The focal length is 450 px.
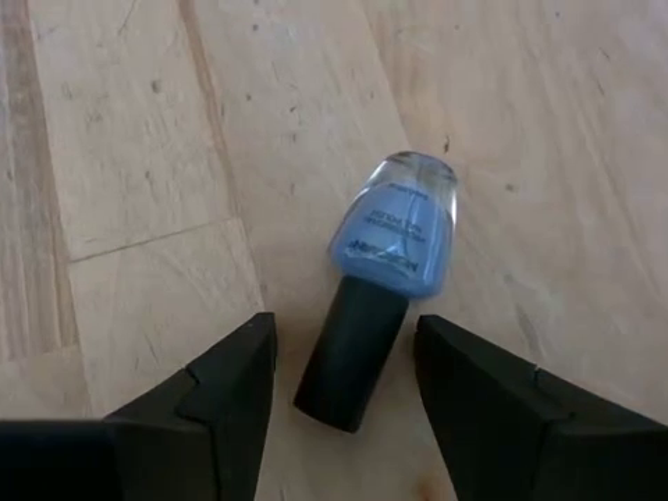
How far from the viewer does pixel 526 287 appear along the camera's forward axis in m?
0.102

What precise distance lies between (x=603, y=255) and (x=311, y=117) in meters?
0.073

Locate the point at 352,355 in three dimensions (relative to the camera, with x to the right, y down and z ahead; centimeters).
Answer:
(0.3, 2.1, 8.8)

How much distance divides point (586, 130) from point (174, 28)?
0.332 ft

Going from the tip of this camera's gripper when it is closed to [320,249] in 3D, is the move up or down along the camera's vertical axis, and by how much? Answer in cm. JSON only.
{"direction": "up", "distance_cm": 1.9}

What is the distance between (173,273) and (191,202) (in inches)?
0.66

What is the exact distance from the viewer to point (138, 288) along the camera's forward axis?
0.322 feet

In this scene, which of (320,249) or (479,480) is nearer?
(479,480)

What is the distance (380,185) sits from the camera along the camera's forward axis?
0.096 metres

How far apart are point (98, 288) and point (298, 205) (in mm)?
49

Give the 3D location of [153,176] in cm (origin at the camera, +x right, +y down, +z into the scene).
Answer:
(-4.2, -1.7, 10.2)

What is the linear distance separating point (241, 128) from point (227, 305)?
0.041 m

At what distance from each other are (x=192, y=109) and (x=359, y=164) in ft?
0.137

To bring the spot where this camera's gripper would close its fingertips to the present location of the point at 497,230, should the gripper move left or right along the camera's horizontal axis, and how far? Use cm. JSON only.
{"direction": "right", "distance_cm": 3.4}

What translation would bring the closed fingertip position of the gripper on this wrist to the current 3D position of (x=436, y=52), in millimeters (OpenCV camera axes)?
(22, -67, 0)

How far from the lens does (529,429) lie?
0.063 m

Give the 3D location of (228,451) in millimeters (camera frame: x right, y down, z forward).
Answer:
(-15, 29, 63)

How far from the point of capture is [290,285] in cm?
10.0

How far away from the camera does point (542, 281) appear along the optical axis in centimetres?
10.2

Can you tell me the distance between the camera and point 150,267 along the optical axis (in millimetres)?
99

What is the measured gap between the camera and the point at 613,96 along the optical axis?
0.110 meters

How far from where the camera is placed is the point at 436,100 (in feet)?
0.354

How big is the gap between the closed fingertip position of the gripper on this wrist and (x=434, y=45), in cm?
7.2

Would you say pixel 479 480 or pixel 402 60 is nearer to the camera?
pixel 479 480
